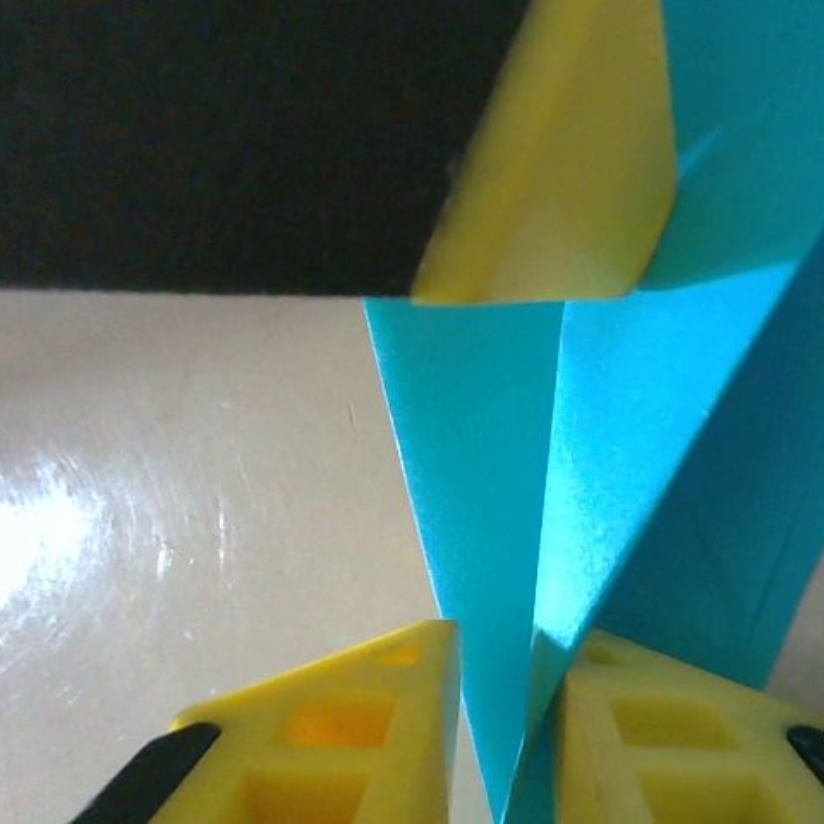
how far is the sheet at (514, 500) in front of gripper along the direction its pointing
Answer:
Around 0.024 metres to go.
